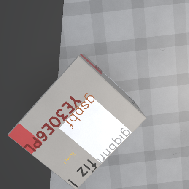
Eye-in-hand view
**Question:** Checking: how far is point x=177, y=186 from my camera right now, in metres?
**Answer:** 0.292m.

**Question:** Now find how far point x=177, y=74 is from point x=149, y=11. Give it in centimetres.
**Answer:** 7.5cm.

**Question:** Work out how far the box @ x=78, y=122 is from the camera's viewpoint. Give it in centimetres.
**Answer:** 19.9cm.

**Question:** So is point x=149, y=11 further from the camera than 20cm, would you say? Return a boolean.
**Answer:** True

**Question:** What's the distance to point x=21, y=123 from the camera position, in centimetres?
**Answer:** 19.9cm.

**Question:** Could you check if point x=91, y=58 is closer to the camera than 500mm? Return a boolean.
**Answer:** True

